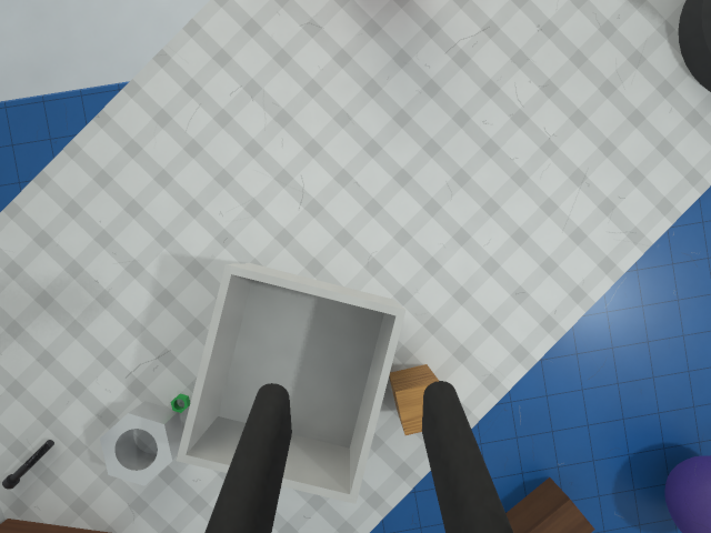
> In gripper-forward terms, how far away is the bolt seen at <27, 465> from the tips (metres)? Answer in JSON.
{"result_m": 0.119}
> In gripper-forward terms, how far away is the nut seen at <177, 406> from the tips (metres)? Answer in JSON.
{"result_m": 0.134}
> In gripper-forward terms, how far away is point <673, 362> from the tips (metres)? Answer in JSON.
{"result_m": 0.149}
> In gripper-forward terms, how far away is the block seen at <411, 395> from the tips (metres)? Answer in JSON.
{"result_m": 0.108}
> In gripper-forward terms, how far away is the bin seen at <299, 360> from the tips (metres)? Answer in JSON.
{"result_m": 0.143}
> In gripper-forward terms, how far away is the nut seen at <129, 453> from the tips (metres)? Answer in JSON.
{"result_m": 0.119}
